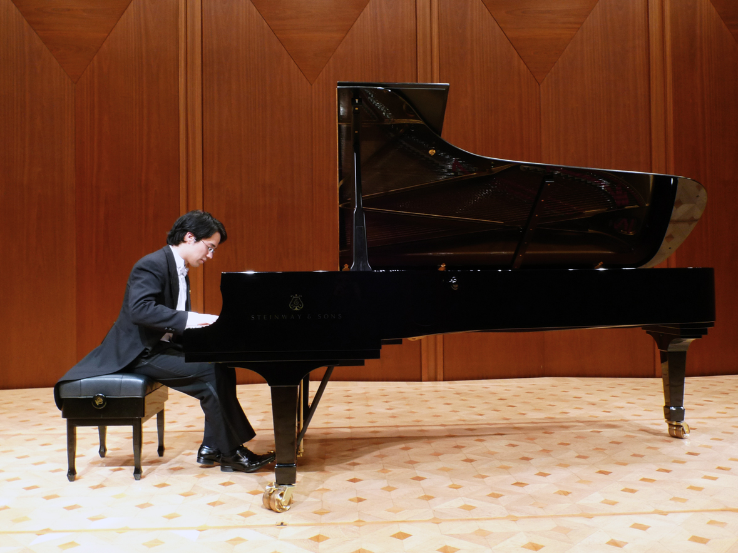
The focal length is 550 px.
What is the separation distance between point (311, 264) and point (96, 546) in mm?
3482

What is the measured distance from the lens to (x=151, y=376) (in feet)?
8.30

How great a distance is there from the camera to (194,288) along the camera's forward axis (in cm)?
505

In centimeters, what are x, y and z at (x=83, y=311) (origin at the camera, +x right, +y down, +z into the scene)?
(-259, 32, 498)

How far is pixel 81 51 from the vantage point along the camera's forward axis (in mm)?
5008

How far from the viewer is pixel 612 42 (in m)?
5.14

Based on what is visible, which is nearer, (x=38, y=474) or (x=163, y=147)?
(x=38, y=474)

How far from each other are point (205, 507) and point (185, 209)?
11.3 ft

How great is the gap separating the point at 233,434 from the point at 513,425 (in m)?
1.77

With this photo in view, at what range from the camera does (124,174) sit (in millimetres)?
4999

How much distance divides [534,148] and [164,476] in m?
4.22

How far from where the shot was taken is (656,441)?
117 inches

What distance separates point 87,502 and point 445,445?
175 cm

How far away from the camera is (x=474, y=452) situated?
285 centimetres

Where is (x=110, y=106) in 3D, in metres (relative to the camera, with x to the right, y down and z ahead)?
(-2.36, -1.56, 5.01)

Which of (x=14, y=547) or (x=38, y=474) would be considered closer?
(x=14, y=547)

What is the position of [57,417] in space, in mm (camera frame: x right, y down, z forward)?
(-2122, 963, 3753)

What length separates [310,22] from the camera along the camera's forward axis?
5164 millimetres

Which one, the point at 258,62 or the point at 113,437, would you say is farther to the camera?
the point at 258,62

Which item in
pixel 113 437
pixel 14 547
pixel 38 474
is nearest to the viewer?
pixel 14 547

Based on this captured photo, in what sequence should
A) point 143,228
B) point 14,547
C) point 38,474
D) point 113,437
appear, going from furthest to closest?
point 143,228
point 113,437
point 38,474
point 14,547

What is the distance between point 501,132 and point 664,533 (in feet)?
13.1

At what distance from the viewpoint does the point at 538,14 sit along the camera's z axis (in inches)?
205
